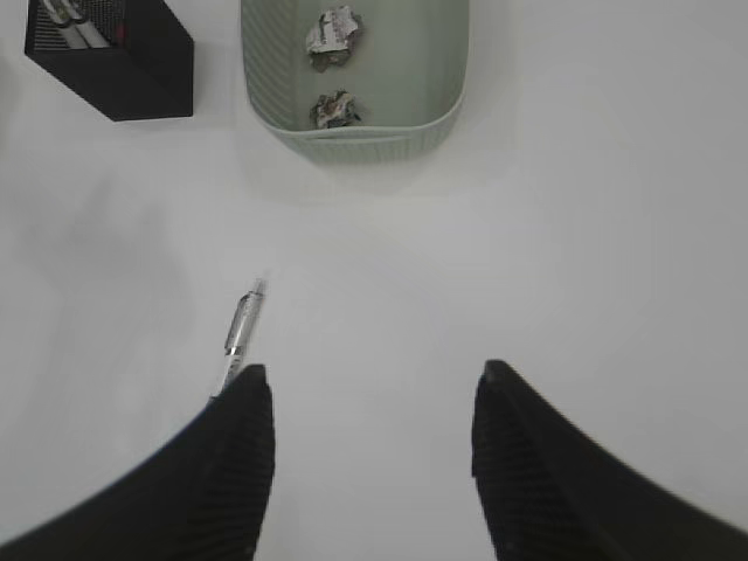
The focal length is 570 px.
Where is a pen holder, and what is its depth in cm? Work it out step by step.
Location: (136, 78)
Edge pixels: (34, 60), (193, 60)
Size in the image = 193 - 34 = 159 px
Real size ~ 12.4 cm
Depth = focal length * real size / size in the image = 570 * 12.4 / 159 = 44.5 cm
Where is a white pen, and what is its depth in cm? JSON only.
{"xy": [87, 28], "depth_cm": 42.6}
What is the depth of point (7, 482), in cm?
45.4
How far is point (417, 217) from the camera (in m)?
0.45
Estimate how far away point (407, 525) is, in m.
0.41
